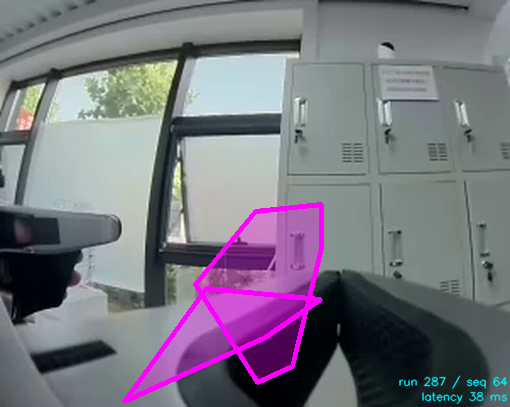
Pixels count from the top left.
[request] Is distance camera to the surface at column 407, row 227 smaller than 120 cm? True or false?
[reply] true
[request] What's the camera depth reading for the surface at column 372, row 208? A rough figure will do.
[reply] roughly 70 cm
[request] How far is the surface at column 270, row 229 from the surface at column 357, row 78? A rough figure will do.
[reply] roughly 95 cm
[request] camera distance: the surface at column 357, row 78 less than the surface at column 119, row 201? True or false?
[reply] true
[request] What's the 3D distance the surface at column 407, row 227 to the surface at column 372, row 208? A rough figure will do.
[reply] roughly 12 cm
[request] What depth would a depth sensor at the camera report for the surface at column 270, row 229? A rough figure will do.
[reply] roughly 147 cm
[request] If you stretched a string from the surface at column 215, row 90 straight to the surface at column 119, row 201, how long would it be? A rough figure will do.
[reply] roughly 98 cm
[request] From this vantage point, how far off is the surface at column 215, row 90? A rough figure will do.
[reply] roughly 166 cm
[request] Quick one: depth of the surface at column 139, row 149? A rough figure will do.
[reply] roughly 174 cm
